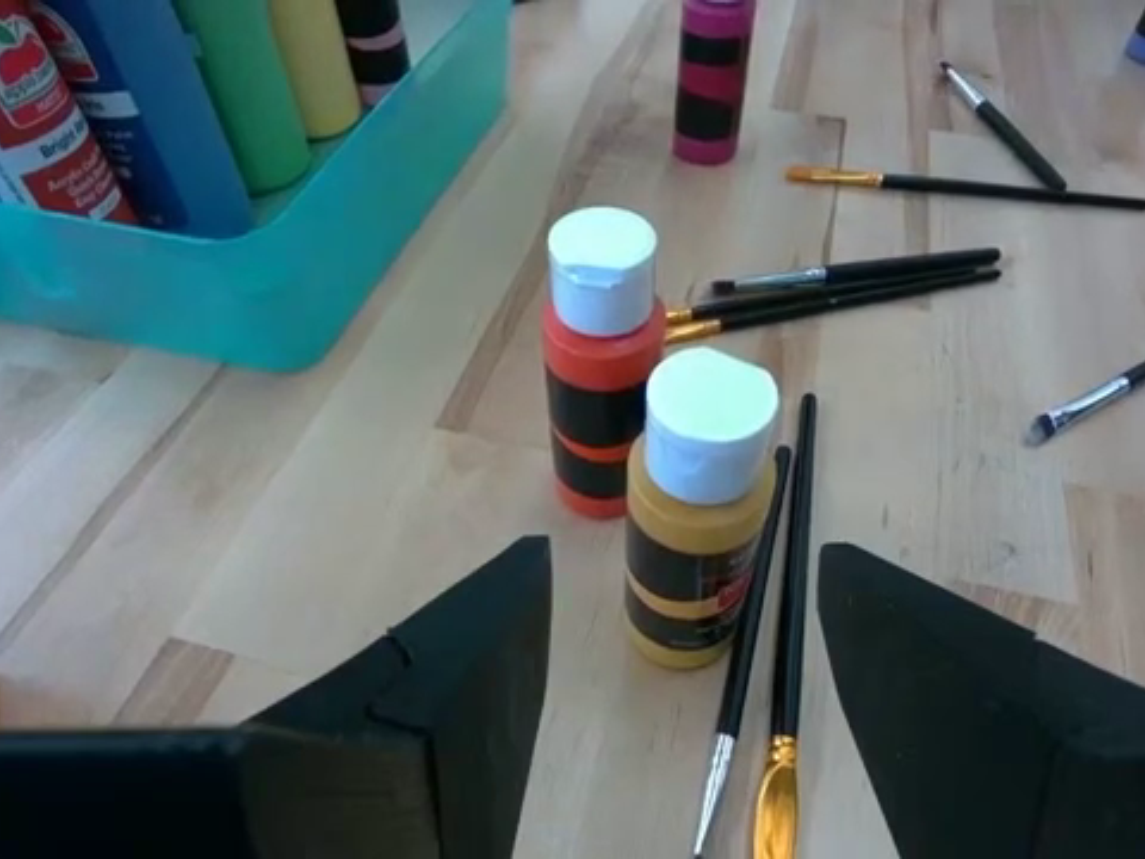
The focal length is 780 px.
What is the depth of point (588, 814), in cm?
20.2
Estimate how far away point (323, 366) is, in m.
0.296
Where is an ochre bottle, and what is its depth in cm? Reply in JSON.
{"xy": [697, 466], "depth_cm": 16.1}
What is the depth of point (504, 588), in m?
0.088
